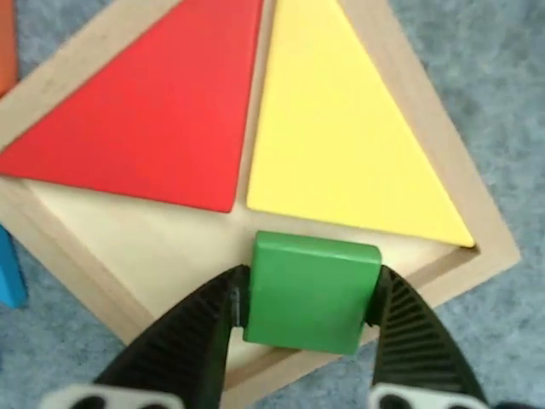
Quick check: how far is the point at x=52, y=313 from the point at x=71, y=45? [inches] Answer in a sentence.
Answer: The distance is about 3.6 inches.
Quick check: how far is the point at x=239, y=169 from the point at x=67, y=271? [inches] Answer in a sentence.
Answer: The distance is about 2.4 inches.
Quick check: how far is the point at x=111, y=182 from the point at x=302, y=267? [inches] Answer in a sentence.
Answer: The distance is about 2.3 inches.
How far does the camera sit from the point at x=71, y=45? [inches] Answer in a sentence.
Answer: I'd say 3.7 inches.
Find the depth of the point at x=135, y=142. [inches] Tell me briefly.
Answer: Maybe 4.1 inches.
